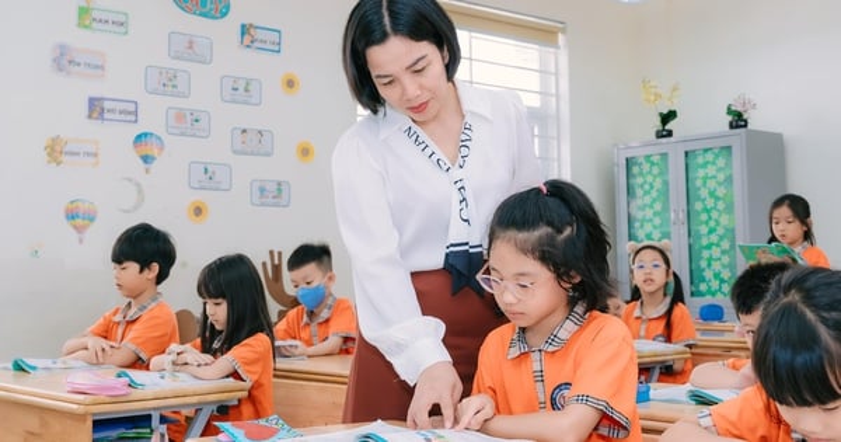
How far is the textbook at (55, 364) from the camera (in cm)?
308.1
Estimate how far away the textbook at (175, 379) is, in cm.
264.5
